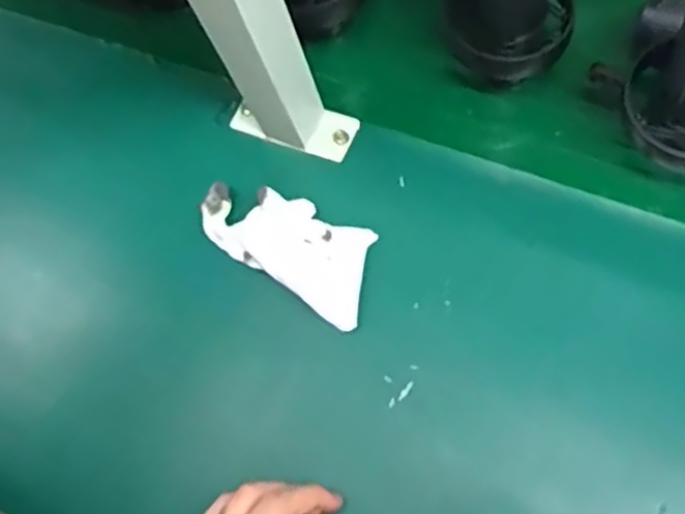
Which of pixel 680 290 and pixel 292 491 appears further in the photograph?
pixel 680 290

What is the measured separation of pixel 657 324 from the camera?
50.8 centimetres

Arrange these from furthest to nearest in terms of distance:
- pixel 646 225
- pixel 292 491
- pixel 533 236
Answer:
pixel 533 236 → pixel 646 225 → pixel 292 491

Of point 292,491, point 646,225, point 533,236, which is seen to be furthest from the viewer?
point 533,236

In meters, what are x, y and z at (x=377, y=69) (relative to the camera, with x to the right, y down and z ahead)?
(0.034, -0.180, 0.627)

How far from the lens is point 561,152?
55.9 centimetres

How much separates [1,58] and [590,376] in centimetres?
60.2

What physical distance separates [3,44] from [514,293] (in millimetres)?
518

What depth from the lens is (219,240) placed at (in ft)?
1.619

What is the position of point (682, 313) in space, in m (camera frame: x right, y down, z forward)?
(0.266, 0.044, 0.501)

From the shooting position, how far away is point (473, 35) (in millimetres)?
481

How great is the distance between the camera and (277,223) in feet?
1.586

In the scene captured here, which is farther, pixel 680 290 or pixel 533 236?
pixel 533 236

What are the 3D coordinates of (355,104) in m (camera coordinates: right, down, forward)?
(0.014, -0.152, 0.656)

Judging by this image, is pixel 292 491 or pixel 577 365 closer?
pixel 292 491

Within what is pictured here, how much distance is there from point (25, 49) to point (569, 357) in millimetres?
569

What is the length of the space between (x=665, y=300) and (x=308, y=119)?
308 mm

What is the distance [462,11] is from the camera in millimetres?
474

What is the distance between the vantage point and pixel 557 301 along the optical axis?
549 mm

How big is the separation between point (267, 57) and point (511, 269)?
0.889ft

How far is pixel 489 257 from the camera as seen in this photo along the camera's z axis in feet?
1.866

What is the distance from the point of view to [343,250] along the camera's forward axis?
0.480 meters

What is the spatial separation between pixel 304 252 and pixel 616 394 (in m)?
0.282
